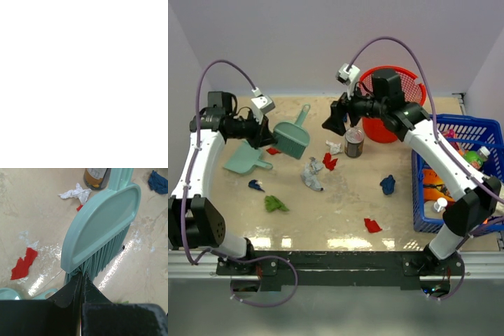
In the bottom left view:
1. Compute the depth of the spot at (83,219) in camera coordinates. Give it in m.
about 0.093 m
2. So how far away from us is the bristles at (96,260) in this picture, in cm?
about 15.4 cm
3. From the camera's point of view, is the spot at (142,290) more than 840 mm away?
nope
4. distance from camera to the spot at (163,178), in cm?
about 41.3 cm
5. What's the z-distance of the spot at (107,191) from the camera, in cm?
about 10.6 cm
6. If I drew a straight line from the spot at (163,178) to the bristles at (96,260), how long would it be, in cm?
about 42.5 cm
